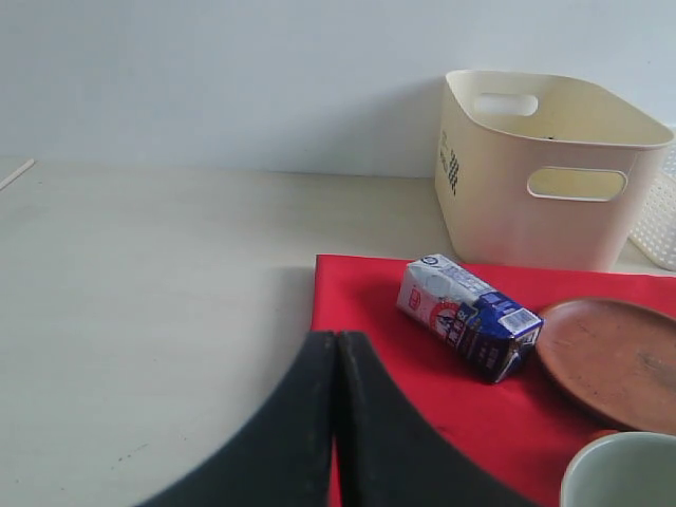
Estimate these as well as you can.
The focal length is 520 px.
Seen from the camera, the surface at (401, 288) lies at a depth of 424 millimeters.
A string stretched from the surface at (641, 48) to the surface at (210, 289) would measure 560 millimeters.
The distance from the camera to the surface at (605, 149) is 433 millimeters.
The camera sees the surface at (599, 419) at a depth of 339 millimeters.
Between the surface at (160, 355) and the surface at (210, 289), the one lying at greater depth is the surface at (210, 289).
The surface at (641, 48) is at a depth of 614 millimeters.
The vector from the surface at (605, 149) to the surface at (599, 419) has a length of 217 millimeters.
